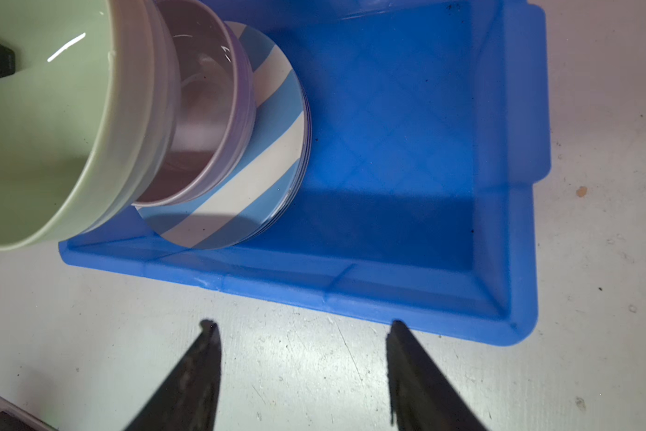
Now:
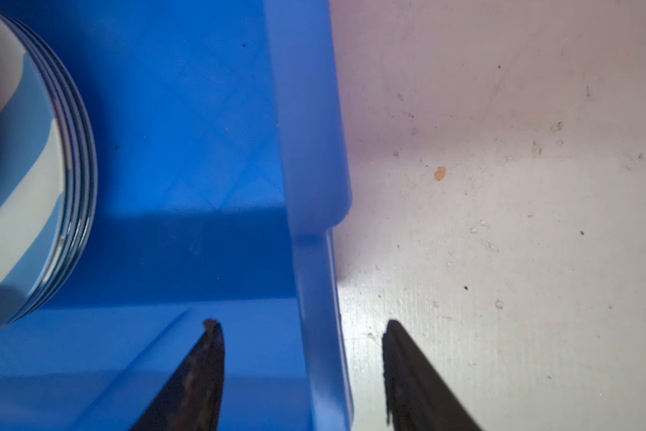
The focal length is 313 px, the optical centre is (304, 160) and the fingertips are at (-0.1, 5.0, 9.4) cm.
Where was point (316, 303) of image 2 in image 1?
[521, 228]
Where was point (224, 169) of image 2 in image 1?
[397, 164]
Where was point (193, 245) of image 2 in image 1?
[365, 216]
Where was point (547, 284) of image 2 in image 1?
out of view
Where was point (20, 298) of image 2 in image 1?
[254, 225]
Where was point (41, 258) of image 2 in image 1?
[274, 200]
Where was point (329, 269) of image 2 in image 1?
[532, 212]
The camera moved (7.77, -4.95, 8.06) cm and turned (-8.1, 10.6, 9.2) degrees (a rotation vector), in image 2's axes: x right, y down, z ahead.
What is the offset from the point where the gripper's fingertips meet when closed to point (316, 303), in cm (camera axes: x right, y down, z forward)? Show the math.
In image 1: (521, 228)
Lens distortion: small
Corrected for the turn = (521, 228) rotated by (8.1, -10.6, -9.2) degrees = (446, 151)
Shift in y = 151 − 303 = -152 px
Pixels from centre = 151 − 160 = -9 px
Depth = (focal length × move down − pixels from centre × move ahead) / shift = (313 × (-4.95) − (-9) × 8.06) / (-152) = (-1549.35 − (-72.54)) / (-152) = -1476.81 / (-152) = 9.7 cm
Right of the camera ≈ 0.4 cm
Down from the camera ≈ 4.2 cm
Offset = (right, down, depth) − fingertips = (0.4, 4.2, 9.7) − (-0.1, 5.0, 9.4) = (0.5, -0.8, 0.3) cm
Would closing now pinch that exact spot? maybe
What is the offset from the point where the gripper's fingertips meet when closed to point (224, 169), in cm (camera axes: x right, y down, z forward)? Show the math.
In image 1: (397, 164)
Lens distortion: small
Corrected for the turn = (397, 164) rotated by (8.1, -10.6, -9.2) degrees = (333, 110)
Shift in x = 333 − 224 = 109 px
Pixels from centre = 333 − 304 = 29 px
Depth = (focal length × move right − pixels from centre × move ahead) / shift = (313 × 7.77 − 29 × 8.06) / 109 = (2432.01 − 233.74) / 109 = 2198.27 / 109 = 20.2 cm
Right of the camera = (x − centre x) × depth / focal length = (224 − 304) × 20.2 / 313 = -5.2 cm
Down from the camera = (y − centre y) × depth / focal length = (169 − 160) × 20.2 / 313 = 0.6 cm
Offset = (right, down, depth) − fingertips = (-5.2, 0.6, 20.2) − (-0.1, 5.0, 9.4) = (-5.1, -4.4, 10.8) cm
Would closing now pinch that exact spot? no
